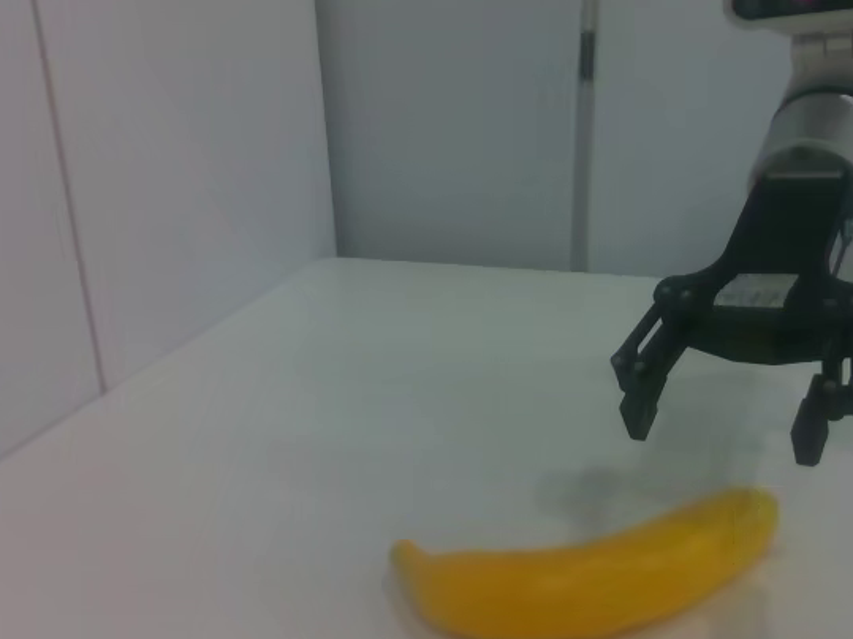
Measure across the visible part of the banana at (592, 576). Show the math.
True span ≈ 16.2 cm
Opposite edges: (416, 604), (766, 549)
Span in the image = √((766 - 416)² + (604 - 549)²) = 354 px
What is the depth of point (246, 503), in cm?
50.5
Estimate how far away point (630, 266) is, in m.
0.891
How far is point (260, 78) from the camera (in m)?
0.797
